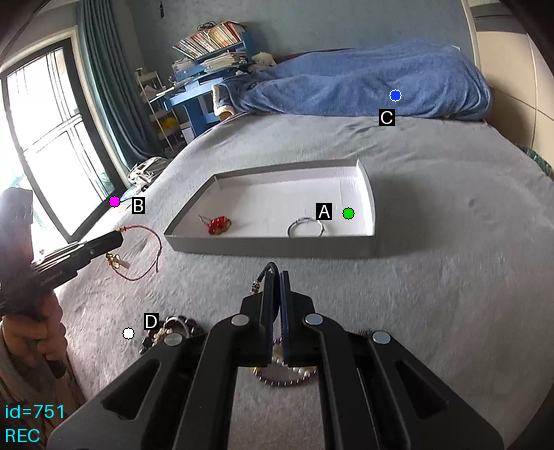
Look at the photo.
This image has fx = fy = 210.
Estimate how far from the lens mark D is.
It's roughly 207mm from the lens.
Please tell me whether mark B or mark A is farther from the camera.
I think mark B.
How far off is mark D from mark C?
approx 1083mm
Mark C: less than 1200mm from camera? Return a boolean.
True
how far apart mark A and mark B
Somewhere around 2207mm.
